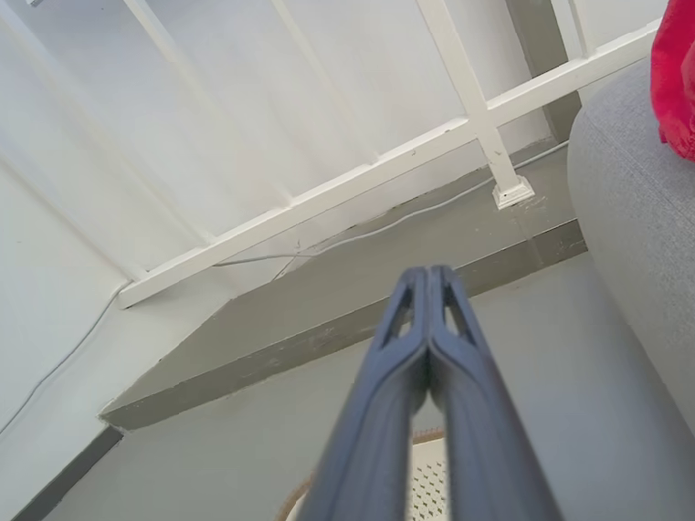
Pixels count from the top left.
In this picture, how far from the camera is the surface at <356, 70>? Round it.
Depth: 97 cm.

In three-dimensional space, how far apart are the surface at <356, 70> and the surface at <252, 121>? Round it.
It's about 27 cm.

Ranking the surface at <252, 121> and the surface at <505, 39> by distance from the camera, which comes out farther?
The surface at <252, 121>, by depth.

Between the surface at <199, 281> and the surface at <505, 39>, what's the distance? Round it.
Straight line: 92 cm.

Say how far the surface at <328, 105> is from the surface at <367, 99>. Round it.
roughly 9 cm

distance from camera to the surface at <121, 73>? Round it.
It's 102 cm away.

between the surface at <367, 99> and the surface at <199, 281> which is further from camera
The surface at <199, 281> is the more distant one.

